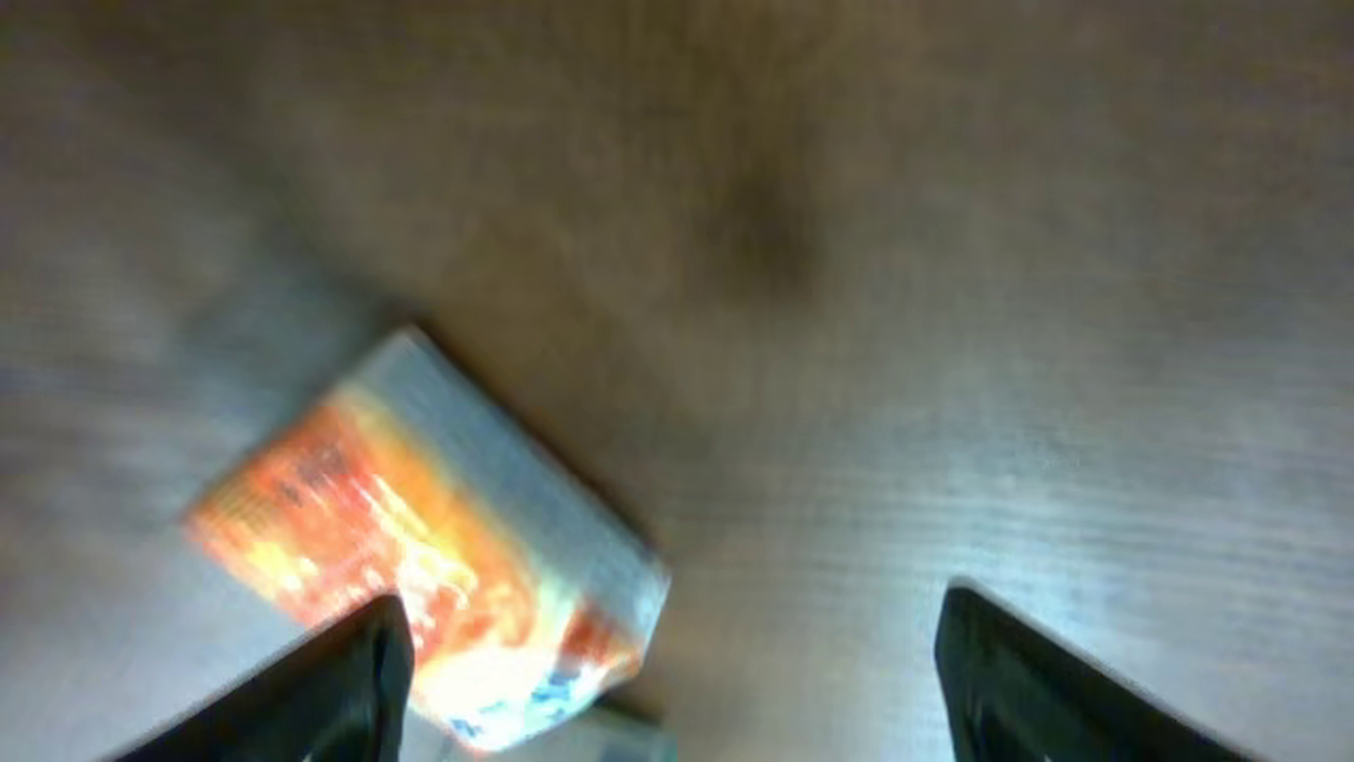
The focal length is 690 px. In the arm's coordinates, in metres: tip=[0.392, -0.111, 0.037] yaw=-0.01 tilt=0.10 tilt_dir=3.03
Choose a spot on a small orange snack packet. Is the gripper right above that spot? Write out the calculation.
Small orange snack packet: pixel (403, 498)
Going straight down, the gripper lands at: (695, 457)
Offset right in the picture ≈ -0.058 m
Offset up in the picture ≈ -0.009 m
Picture right, in the arm's axes = (cos(yaw), sin(yaw)) = (cos(-0.01), sin(-0.01)) = (1.000, -0.010)
Picture up, in the arm's axes = (-sin(yaw), cos(yaw)) = (0.010, 1.000)
Move = offset right · picture right + offset up · picture up = -0.058 · (1.000, -0.010) + (-0.009) · (0.010, 1.000) = (-0.058, -0.008) m
Goal = tip + move = (0.392, -0.111) + (-0.058, -0.008) = (0.334, -0.119) m
Distance to move = √((-0.058)² + (-0.008)²) = 0.059 m
Lined up (within 0.02 m)? 0.059 ≥ 0.02, so no
